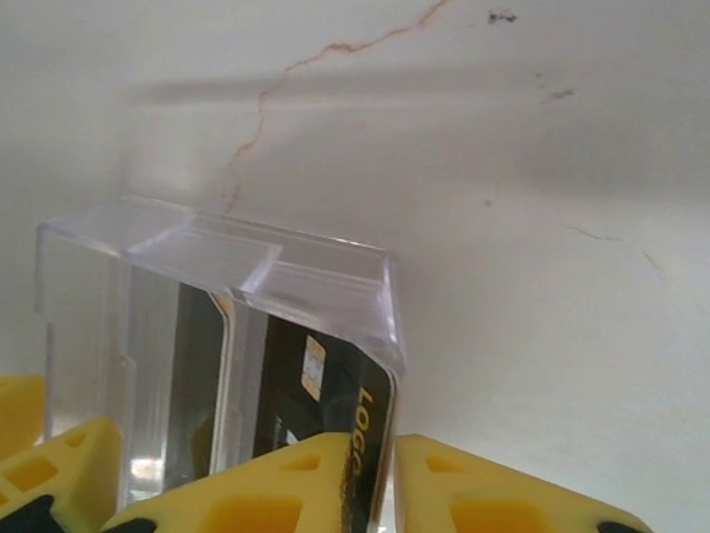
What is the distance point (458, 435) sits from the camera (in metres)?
0.157

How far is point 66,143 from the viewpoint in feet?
0.621

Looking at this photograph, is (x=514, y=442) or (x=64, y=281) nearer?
(x=514, y=442)

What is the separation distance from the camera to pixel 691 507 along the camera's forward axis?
0.138 metres

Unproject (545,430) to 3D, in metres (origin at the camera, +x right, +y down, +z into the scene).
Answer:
(0.050, 0.043, 0.148)

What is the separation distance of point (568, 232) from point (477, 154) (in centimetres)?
3.0

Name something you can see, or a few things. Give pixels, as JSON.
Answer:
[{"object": "dark card", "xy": [376, 414]}]

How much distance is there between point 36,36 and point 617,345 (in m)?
0.201

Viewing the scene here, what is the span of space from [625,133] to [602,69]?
0.052ft

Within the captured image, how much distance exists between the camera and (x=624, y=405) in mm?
140

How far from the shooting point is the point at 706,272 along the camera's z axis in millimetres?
129

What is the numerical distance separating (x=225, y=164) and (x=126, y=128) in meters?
0.038

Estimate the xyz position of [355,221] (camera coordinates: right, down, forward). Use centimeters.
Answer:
(0.0, -1.3, 15.7)

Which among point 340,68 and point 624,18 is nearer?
point 624,18

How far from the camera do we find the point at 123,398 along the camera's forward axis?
0.630ft

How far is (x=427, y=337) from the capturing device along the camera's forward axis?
0.155 m

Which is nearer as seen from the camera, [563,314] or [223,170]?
[563,314]

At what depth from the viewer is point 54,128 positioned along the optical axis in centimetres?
19.0
